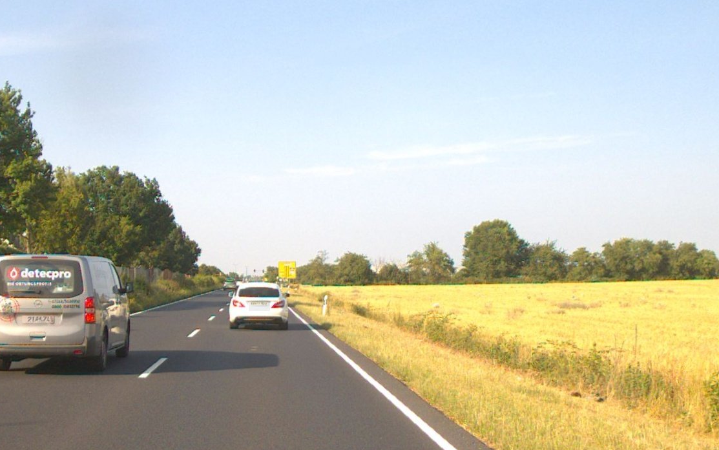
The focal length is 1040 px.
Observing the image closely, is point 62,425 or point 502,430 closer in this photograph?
point 502,430

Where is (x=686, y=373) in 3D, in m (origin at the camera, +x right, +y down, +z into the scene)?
(5.40, 2.35, 17.61)

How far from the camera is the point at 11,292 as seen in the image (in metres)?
15.5

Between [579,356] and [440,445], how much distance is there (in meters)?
13.3

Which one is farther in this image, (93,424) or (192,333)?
(192,333)

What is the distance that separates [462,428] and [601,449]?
190 cm

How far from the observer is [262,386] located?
49.4 feet

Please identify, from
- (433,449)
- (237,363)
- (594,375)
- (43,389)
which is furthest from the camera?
(594,375)

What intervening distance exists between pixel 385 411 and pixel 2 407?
463 centimetres

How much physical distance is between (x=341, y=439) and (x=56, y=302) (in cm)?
654

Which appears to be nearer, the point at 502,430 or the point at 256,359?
the point at 502,430

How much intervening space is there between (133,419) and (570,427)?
4.79 m

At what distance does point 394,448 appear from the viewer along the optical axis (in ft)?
31.8

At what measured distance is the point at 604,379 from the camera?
21494 mm

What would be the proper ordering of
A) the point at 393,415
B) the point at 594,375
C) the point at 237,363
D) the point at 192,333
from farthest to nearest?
the point at 192,333 > the point at 594,375 > the point at 237,363 > the point at 393,415

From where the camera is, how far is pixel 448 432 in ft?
35.4

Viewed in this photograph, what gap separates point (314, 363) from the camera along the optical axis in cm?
1955

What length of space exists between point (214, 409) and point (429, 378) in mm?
4252

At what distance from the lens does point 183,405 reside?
42.0 feet

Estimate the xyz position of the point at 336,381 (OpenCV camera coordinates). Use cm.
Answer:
(-35, 232, 1614)

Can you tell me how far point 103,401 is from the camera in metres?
12.8

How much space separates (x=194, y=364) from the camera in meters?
19.1

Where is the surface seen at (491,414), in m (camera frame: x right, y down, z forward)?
(1.42, 1.93, 11.23)
